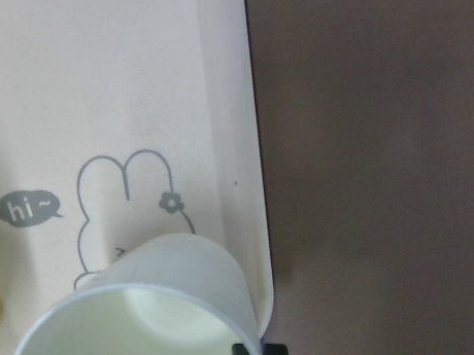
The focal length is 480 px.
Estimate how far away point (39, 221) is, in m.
0.212
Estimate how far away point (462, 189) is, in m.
0.212
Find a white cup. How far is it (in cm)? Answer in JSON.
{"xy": [138, 344], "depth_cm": 20.5}
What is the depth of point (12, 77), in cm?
20.2
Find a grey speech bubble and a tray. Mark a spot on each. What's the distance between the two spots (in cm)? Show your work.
Grey speech bubble: at (22, 209), depth ~ 21.1 cm
Tray: at (76, 125), depth ~ 20.5 cm
Difference in the image plane ~ 4.5 cm
Depth difference = 21.1 - 20.5 = 0.6 cm
Distance = sqrt(difference in the image plane**2 + depth difference**2) = sqrt(4.5**2 + 0.6**2) = 4.5 cm
